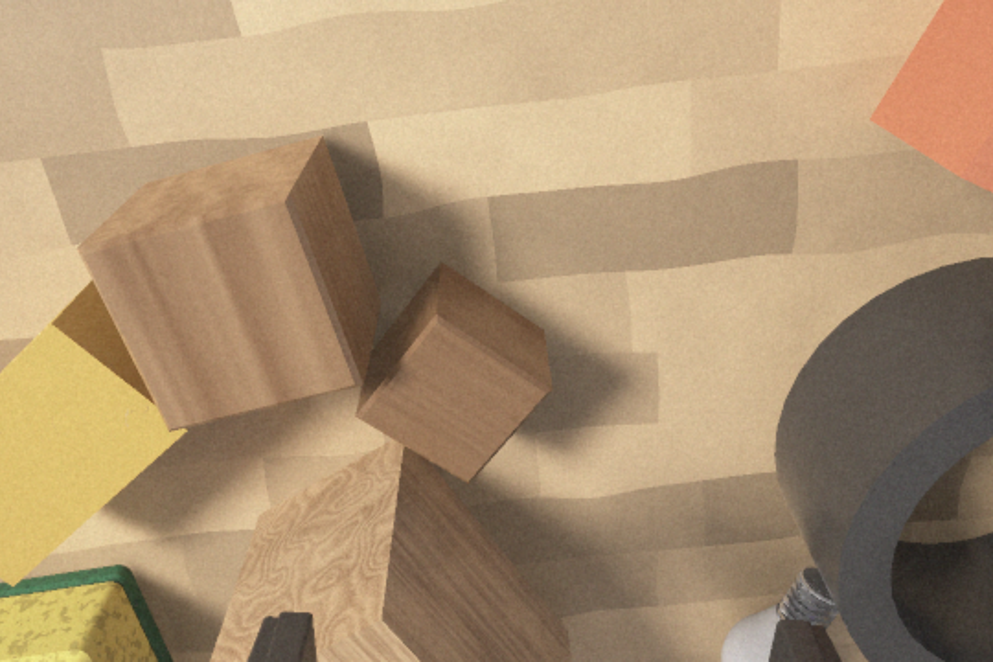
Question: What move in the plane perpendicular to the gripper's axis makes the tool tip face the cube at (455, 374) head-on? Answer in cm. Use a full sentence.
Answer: Lining the jaws up with the cube at (455, 374) requires a translation of 1.6 centimetres left and 1.7 centimetres up.

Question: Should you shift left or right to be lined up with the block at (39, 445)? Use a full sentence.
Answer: For alignment with the block at (39, 445), the direction of travel is left.

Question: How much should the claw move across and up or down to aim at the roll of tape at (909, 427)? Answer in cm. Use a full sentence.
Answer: The end effector points straight at the roll of tape after shifting 7.7 centimetres right and 1.2 centimetres up.

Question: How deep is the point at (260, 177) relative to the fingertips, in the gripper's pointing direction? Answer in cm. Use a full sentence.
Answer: The fingertips would come level with the point at (260, 177) after a forward move of 6.8 centimetres.

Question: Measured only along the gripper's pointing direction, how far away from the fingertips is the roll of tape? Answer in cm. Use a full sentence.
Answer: The forward distance from the fingertips along the tool axis to the roll of tape is 5.0 centimetres.

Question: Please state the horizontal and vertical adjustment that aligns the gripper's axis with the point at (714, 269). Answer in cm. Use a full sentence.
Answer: Aligning the claw with the point at (714, 269) in the gripper's own frame takes 4.5 centimetres right and 2.8 centimetres up.

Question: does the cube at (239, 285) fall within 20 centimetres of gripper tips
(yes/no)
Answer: Yes.

